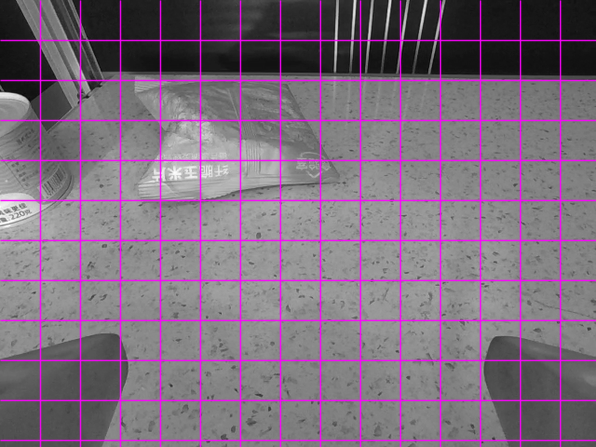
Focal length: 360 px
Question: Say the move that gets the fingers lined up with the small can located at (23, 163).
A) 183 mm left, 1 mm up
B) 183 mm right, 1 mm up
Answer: A)

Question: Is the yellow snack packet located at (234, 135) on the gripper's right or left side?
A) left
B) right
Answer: A)

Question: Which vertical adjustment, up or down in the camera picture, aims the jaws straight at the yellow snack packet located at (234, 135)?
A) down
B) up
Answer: B)

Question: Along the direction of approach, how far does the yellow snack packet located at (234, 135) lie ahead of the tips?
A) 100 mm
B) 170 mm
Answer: B)

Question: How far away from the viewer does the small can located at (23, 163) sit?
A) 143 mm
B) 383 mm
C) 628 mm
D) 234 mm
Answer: D)

